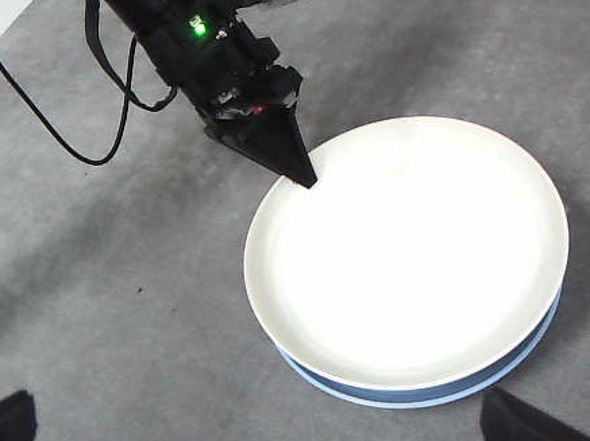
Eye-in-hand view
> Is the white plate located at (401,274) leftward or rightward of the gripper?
right
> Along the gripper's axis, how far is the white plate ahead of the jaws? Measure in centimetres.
28.2
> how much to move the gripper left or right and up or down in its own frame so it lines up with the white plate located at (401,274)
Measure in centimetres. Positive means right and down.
[9.8, 8.7]
